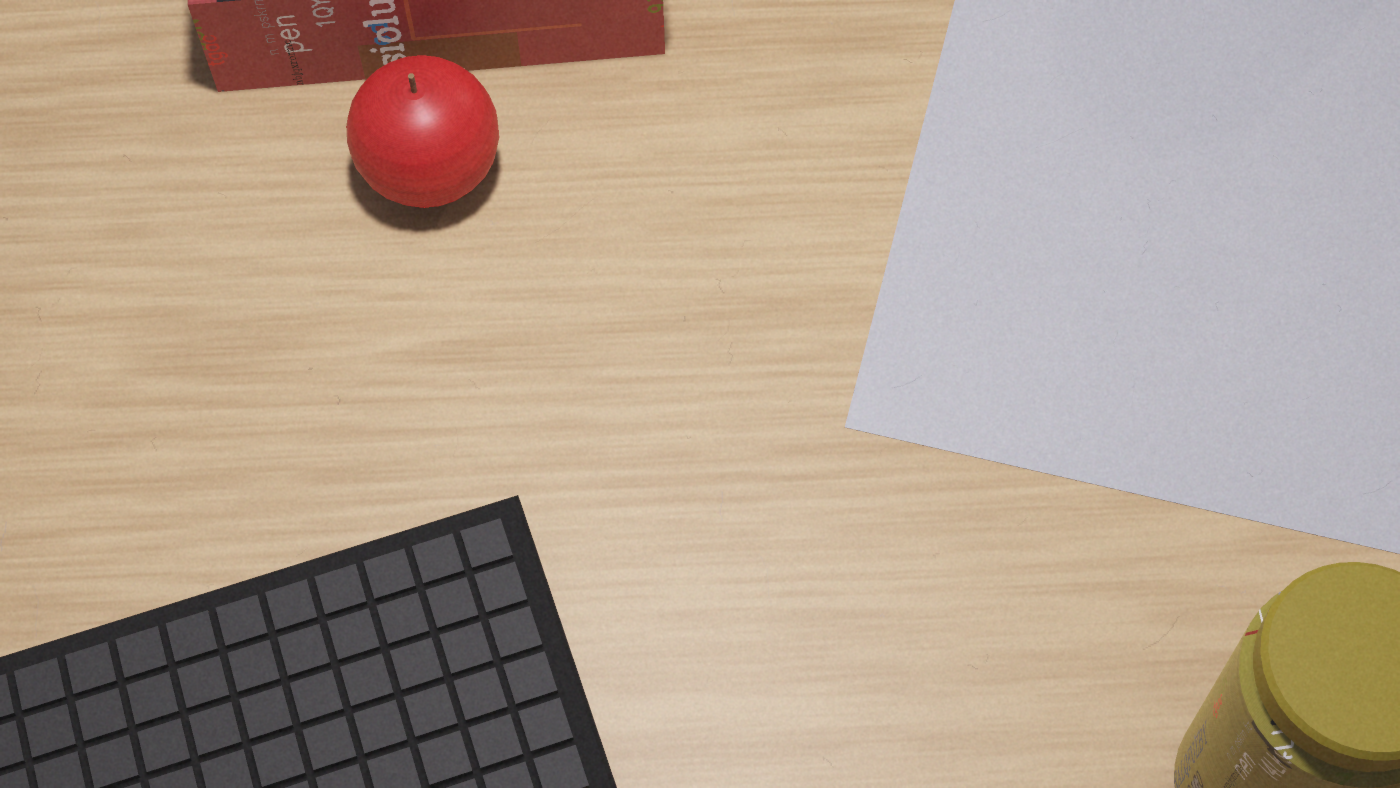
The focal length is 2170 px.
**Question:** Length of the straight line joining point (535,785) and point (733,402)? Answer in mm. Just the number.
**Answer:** 178

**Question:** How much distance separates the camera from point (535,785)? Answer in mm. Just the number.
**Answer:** 780

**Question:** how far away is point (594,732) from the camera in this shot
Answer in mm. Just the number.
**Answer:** 789

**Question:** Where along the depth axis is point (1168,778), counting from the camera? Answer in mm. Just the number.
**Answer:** 793

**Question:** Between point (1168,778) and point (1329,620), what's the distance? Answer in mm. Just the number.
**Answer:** 140

